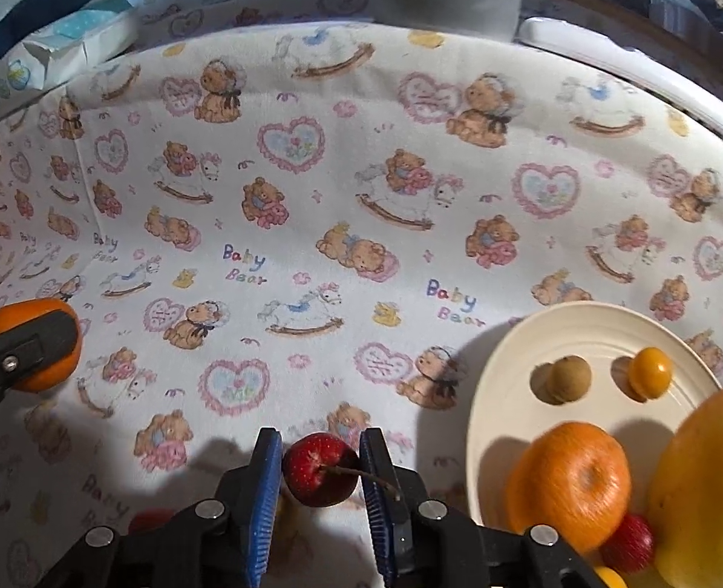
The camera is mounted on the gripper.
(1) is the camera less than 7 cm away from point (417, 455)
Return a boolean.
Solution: false
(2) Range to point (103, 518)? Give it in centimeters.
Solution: 11.1 cm
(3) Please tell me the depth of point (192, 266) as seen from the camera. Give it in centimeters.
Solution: 23.5 cm
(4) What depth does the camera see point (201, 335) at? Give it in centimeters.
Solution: 19.1 cm
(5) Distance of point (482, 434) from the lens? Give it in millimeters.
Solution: 139 mm
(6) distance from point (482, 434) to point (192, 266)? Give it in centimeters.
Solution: 20.6 cm
